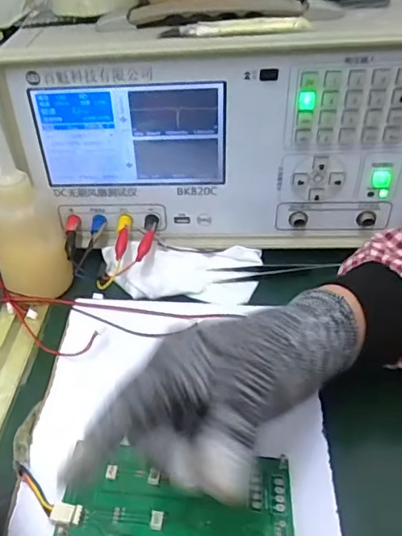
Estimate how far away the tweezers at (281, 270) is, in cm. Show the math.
Edges: (210, 275), (339, 266)
True span across the view ≈ 11.7 cm
Span in the image = √((339 - 210)² + (275 - 266)²) = 129 px
Focal length ≈ 500 px
Distance from the camera = focal length · true span / span in the image = 500 · 11.7 / 129 = 45.3 cm
